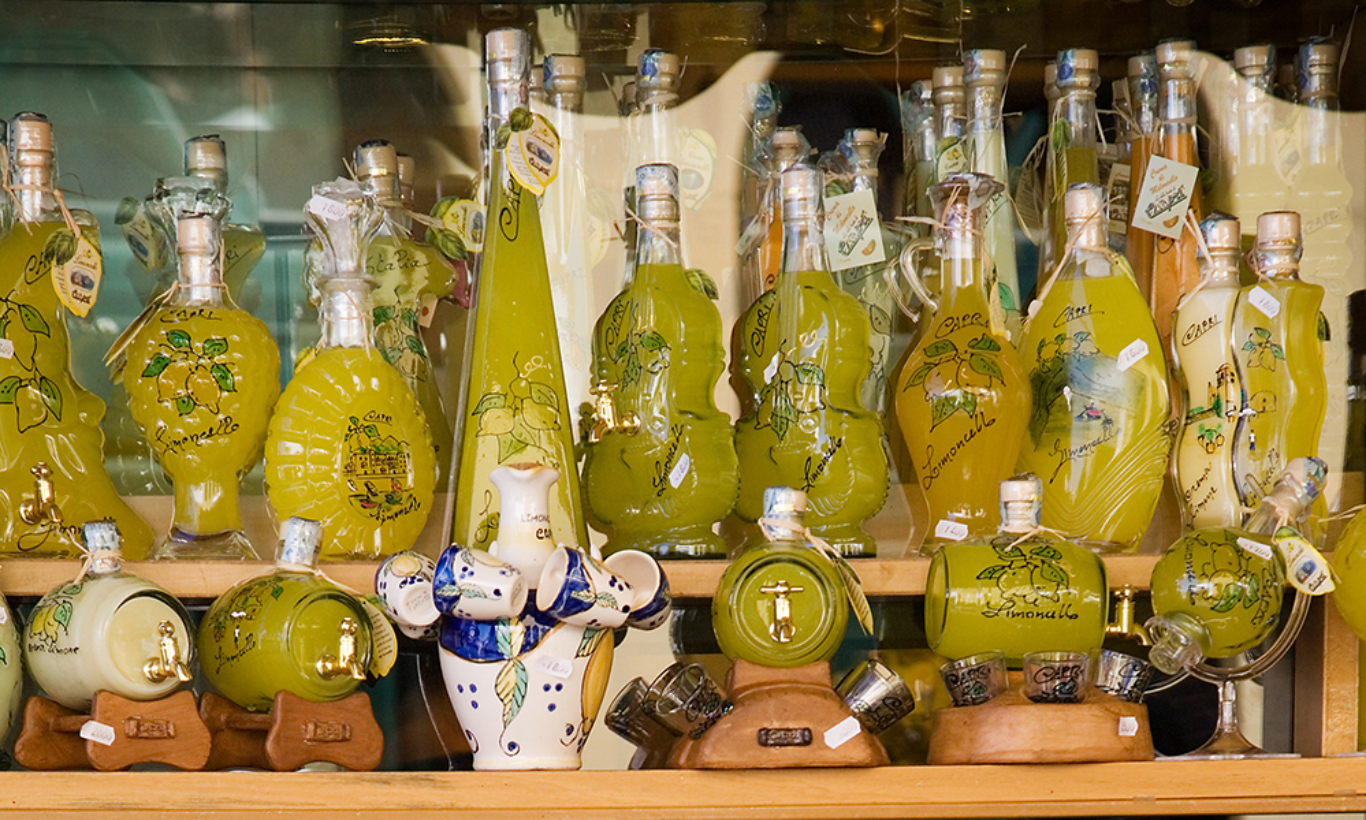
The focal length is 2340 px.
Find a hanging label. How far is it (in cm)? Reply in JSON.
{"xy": [533, 155], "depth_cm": 156.2}
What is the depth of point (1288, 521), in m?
1.555
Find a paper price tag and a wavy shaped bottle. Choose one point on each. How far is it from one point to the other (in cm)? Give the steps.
Paper price tag: pixel (1165, 197), depth ≈ 170.3 cm
Wavy shaped bottle: pixel (808, 386), depth ≈ 159.5 cm
Difference in the image plane ≈ 29.9 cm
Depth difference = 170.3 - 159.5 = 10.8 cm
Total distance = √(difference in the image plane² + depth difference²) = √(29.9² + 10.8²) = 31.8 cm
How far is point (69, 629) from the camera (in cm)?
146.4
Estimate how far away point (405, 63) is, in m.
1.864
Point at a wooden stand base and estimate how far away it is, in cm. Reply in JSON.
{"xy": [1042, 730], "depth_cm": 148.9}
